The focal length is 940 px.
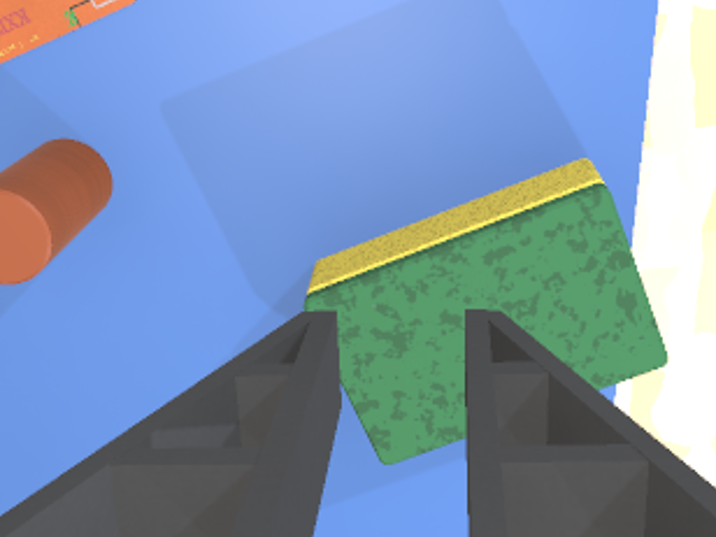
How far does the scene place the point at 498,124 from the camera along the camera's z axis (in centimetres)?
26.5

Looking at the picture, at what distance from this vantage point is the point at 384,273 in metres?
0.251

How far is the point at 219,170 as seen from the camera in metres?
0.276

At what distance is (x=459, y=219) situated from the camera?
0.262m

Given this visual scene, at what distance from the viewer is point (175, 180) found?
0.278 meters

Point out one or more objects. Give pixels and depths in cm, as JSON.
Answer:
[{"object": "sponge", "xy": [484, 259], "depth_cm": 24.8}, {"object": "cylinder", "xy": [29, 212], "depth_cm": 23.1}]

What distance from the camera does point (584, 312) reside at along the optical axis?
25.2cm

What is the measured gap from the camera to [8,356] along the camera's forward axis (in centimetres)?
30.3

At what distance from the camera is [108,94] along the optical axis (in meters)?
0.270
